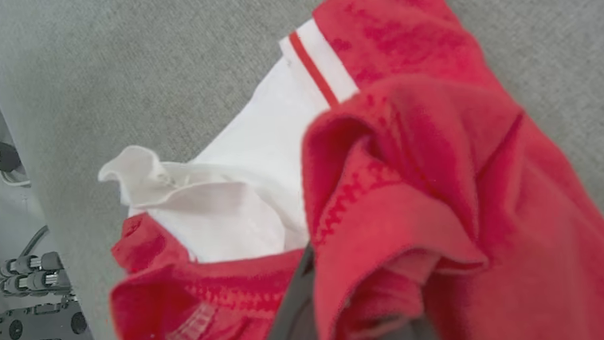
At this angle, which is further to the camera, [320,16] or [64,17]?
[64,17]

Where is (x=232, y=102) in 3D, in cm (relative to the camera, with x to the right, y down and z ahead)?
(-3.3, -3.2, 19.4)

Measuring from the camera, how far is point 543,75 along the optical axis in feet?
0.447

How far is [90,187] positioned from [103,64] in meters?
0.073

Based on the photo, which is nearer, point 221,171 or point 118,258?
point 221,171

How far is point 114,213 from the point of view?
218 mm

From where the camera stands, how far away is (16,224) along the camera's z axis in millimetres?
748

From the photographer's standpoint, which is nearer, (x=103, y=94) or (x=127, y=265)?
(x=127, y=265)

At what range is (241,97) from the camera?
7.55 inches

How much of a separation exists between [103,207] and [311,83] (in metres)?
0.145

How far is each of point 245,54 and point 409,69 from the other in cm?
9.1

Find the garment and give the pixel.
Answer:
(525, 253)

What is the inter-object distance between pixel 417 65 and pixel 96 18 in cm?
21.1

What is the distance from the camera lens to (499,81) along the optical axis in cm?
14.2

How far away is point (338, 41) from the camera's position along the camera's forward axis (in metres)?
0.141

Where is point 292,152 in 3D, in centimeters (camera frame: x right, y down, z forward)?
(-0.4, -0.7, 15.2)

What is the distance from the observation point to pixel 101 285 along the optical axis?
0.215 meters

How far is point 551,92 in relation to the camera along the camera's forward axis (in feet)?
0.438
